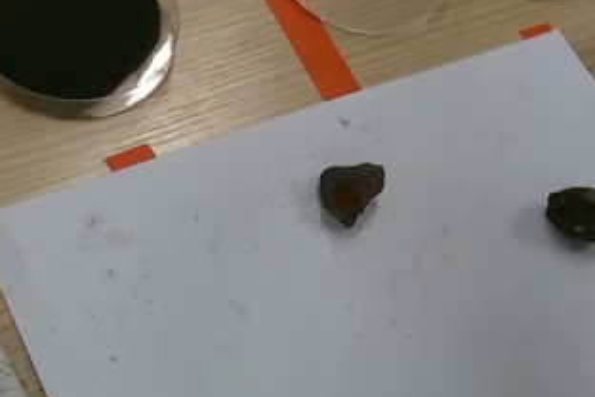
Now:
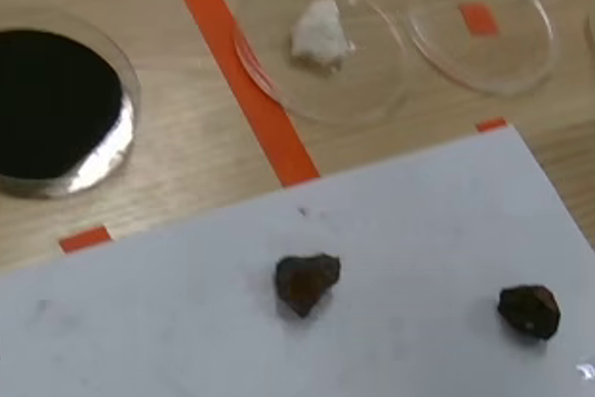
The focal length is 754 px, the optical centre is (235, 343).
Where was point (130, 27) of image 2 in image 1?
out of view
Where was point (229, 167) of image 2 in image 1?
[270, 82]
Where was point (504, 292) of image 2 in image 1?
[552, 197]
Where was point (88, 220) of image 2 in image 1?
[133, 138]
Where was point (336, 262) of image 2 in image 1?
[380, 170]
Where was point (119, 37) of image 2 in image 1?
out of view
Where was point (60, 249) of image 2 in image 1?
[106, 167]
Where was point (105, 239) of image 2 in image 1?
[150, 156]
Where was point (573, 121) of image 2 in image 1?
out of view
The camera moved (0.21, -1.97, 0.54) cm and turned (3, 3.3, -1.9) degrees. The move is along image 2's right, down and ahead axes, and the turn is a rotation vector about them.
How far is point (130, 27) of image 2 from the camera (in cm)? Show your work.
In image 1: out of view, so can't triangulate
Depth ≈ 34.0 cm
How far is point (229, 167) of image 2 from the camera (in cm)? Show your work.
In image 1: (270, 82)
Lens distortion: small
With the camera's turn undone = (270, 82) rotated by (-3, -3.3, 1.9) degrees = (234, 126)
Parallax in y = 126 - 167 = -41 px
Pixels from centre = 126 - 343 = -217 px
Depth = (focal length * move down - pixels from centre * move ahead) / parallax = (754 * (-1.97) - (-217) * 0.54) / (-41) = (-1485.38 - (-117.18)) / (-41) = -1368.2 / (-41) = 33.4 cm
